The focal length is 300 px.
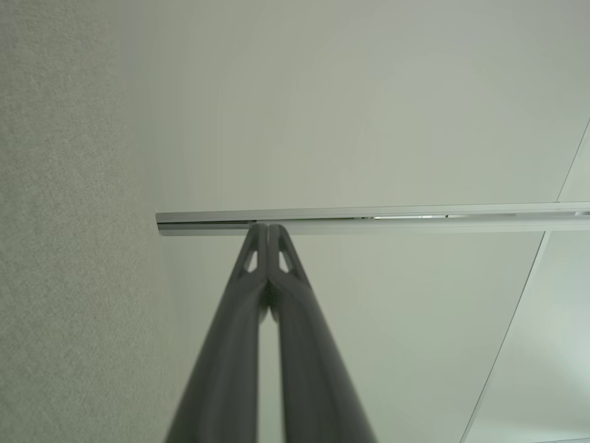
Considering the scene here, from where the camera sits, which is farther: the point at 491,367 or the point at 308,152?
the point at 491,367

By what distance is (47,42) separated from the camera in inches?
7.40

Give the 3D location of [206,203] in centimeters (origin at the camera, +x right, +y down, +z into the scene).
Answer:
(-21.4, -4.3, 71.7)

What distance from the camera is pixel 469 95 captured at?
647mm

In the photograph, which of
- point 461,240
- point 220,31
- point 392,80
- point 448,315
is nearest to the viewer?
point 220,31

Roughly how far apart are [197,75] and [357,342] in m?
0.827

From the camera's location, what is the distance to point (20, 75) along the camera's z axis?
165 mm

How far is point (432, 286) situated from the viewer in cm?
84.5

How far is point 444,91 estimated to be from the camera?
25.28 inches

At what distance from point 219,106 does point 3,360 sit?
22.59 inches

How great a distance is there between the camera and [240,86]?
0.612m

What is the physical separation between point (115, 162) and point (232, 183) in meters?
0.422

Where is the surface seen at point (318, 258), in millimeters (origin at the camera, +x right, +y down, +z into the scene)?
(59, 96, 801)

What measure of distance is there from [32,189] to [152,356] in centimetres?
24.9

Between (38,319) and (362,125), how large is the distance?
63.6 cm

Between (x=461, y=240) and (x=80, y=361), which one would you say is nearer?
(x=80, y=361)

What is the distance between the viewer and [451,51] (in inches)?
24.04

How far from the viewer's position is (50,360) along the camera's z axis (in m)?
0.185

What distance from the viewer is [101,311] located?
0.244 meters

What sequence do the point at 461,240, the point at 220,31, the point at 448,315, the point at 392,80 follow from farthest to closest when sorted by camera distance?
the point at 448,315
the point at 461,240
the point at 392,80
the point at 220,31

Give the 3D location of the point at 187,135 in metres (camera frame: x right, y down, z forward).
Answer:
(-0.239, -0.191, 0.645)

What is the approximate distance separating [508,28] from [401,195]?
1.286ft

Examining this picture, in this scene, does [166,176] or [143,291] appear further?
[166,176]
